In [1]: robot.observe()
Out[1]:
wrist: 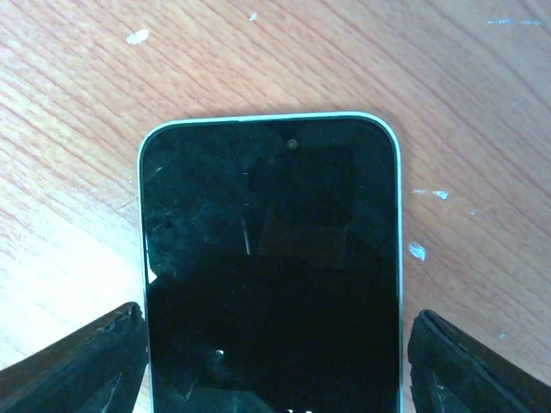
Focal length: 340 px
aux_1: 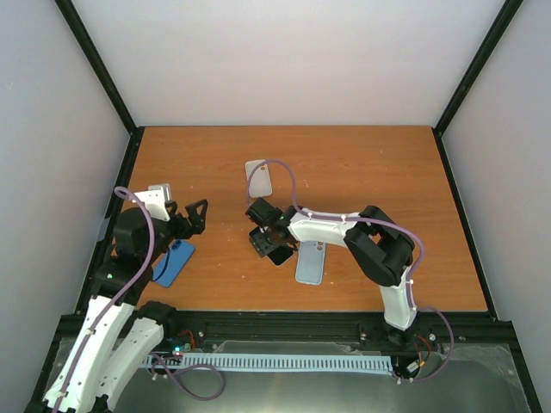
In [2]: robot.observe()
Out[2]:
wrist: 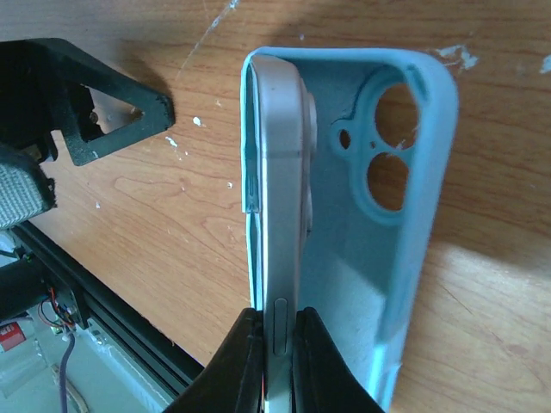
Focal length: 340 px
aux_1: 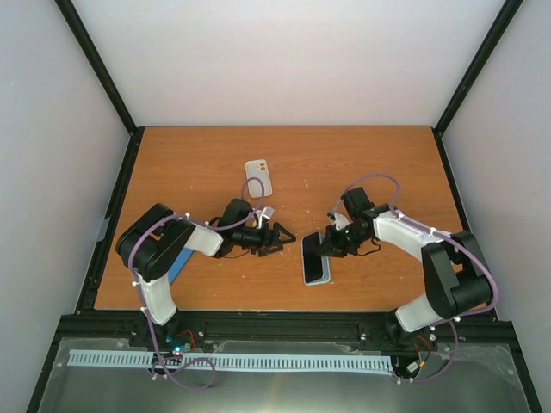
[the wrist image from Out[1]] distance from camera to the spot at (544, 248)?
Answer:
101 mm.
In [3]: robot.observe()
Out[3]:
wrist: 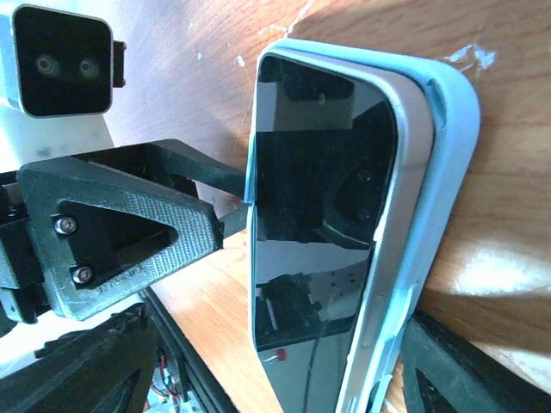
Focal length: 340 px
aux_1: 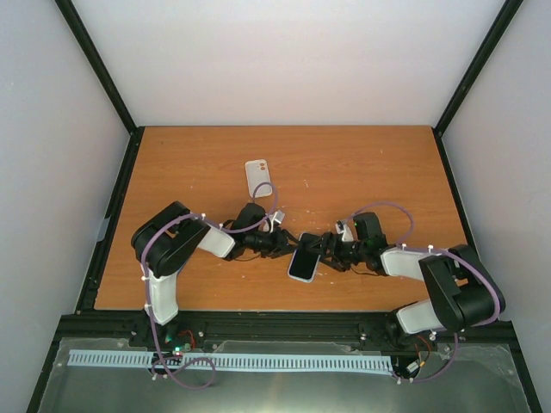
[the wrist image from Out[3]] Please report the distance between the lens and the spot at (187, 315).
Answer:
344 mm.
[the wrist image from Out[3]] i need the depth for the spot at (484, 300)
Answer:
77 mm.
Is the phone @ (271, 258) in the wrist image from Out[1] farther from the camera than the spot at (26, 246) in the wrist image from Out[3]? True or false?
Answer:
False.
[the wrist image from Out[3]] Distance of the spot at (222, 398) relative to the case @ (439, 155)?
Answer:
311 mm.
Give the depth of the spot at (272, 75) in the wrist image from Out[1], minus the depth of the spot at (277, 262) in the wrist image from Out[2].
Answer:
26 mm.
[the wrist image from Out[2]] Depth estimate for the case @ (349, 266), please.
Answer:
127 mm.
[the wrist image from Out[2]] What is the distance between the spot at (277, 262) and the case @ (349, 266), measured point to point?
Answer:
63 mm.
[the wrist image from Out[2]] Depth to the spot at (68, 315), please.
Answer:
434 mm.
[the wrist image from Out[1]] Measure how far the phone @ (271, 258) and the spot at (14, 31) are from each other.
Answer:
99 mm.
